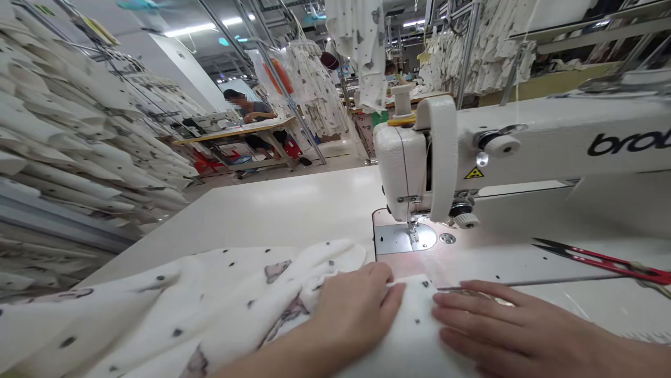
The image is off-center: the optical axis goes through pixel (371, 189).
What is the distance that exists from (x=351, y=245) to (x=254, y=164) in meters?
2.207

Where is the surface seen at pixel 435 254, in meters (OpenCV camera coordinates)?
(0.091, 0.122, 0.238)

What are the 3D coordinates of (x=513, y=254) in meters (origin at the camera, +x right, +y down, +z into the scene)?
(0.187, 0.112, 0.219)

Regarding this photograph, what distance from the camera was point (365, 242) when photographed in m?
0.273

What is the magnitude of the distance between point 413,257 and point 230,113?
2405 mm

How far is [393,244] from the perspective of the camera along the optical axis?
0.264m

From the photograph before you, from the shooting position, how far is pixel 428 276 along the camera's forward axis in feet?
0.690

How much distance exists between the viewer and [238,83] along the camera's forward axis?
2757 millimetres

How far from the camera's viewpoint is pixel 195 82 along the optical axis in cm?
349.8

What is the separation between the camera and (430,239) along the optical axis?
0.261 metres

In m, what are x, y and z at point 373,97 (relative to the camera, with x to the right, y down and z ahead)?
(0.010, -0.599, 0.824)

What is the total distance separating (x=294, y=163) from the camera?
7.425ft

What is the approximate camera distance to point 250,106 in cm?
192.9

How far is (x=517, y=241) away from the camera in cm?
23.4
